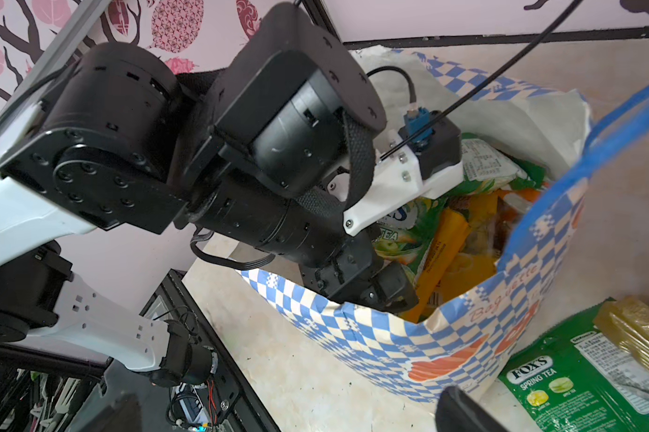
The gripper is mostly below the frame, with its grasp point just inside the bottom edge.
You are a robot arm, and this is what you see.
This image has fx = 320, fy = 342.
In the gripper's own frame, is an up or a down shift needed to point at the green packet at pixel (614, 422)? Down
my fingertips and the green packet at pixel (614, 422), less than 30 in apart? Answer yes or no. Yes
